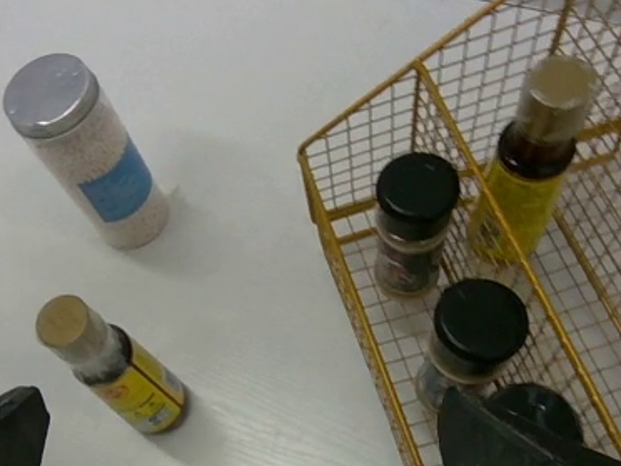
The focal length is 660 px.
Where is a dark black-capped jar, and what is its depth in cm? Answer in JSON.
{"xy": [479, 316], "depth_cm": 28.7}
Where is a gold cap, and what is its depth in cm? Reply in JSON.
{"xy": [561, 84], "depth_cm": 27.5}
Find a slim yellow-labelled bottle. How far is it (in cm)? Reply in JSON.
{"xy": [538, 142], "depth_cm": 29.6}
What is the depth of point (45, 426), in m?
0.154
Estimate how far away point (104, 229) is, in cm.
48.9
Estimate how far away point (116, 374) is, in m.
0.357
